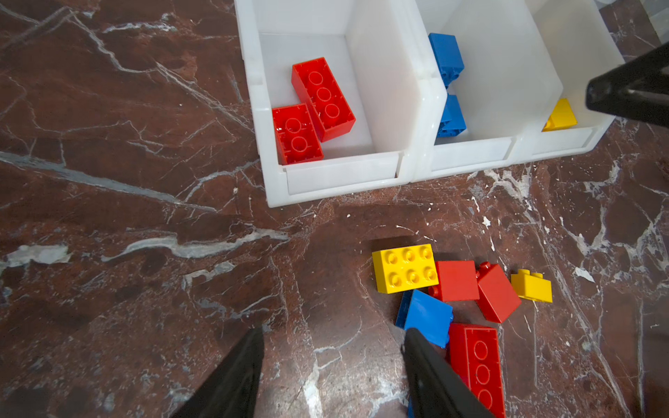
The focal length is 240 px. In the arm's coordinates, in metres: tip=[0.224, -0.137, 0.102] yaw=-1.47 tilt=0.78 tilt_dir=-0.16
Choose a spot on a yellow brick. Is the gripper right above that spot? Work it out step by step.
Yellow brick: pixel (563, 119)
Where the gripper would land: (300, 313)
Offset right in the image ≈ 0.282 m
Offset up in the image ≈ 0.183 m
Image right, in the arm's axes = (cos(yaw), sin(yaw)) = (cos(-1.47), sin(-1.47)) = (0.101, -0.995)
Image up, in the arm's axes = (-sin(yaw), cos(yaw)) = (0.995, 0.101)
Move = offset right · image right + offset up · image up = 0.282 · (0.101, -0.995) + 0.183 · (0.995, 0.101) = (0.211, -0.262) m
Goal = tip + move = (0.224, -0.137) + (0.211, -0.262) = (0.435, -0.399) m
Length of the move = √(0.211² + (-0.262)²) = 0.336 m
Lined up (within 0.02 m)? 0.336 ≥ 0.02, so no
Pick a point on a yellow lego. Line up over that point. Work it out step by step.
Yellow lego: pixel (405, 270)
Where the gripper would land: (300, 313)
Offset right in the image ≈ 0.081 m
Offset up in the image ≈ 0.029 m
Image right, in the arm's axes = (cos(yaw), sin(yaw)) = (cos(-1.47), sin(-1.47)) = (0.101, -0.995)
Image up, in the arm's axes = (-sin(yaw), cos(yaw)) = (0.995, 0.101)
Move = offset right · image right + offset up · image up = 0.081 · (0.101, -0.995) + 0.029 · (0.995, 0.101) = (0.037, -0.078) m
Goal = tip + move = (0.224, -0.137) + (0.037, -0.078) = (0.261, -0.215) m
Length of the move = √(0.037² + (-0.078)²) = 0.086 m
Lined up before the move (within 0.02 m)? 0.086 ≥ 0.02, so no
